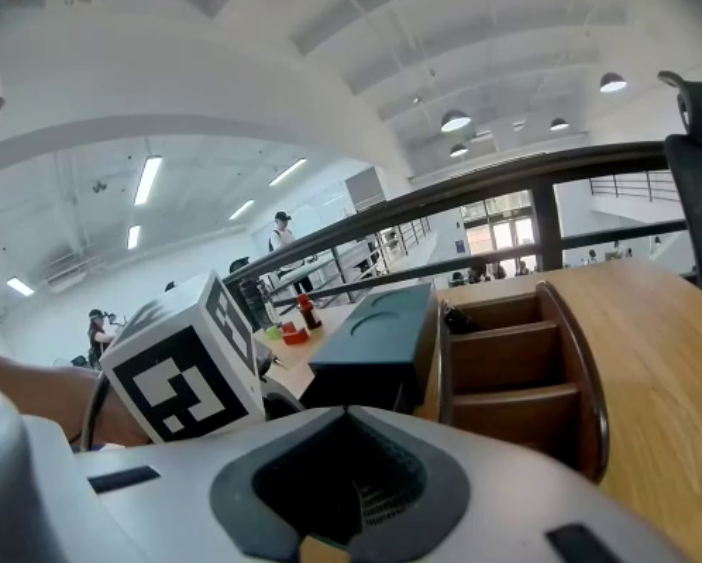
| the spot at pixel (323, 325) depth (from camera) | 0.600 m |
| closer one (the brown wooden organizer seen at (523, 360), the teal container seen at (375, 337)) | The brown wooden organizer |
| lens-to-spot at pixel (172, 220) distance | 4.556 m |
